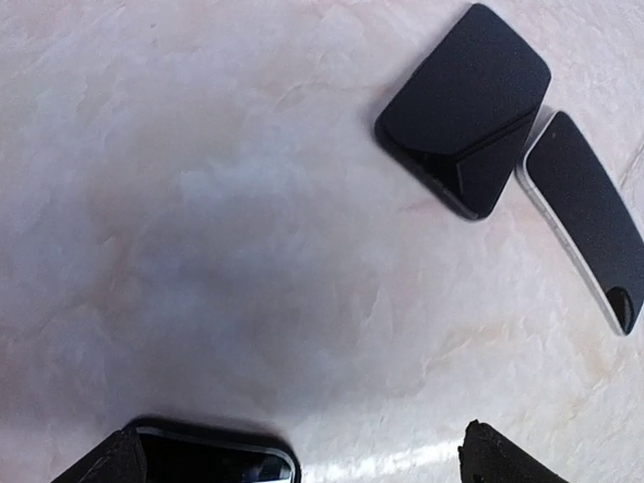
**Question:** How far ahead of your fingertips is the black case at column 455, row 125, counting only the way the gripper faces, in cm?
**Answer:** 12.0

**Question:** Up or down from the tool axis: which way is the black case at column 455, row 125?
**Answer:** up

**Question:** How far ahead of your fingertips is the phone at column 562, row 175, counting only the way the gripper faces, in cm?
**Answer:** 12.3

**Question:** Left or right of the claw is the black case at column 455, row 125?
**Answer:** right

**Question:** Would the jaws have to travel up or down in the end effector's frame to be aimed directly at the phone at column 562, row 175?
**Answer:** up

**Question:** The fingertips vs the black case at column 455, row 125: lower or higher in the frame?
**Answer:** lower

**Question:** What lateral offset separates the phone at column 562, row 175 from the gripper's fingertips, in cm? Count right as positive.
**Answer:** 15.3

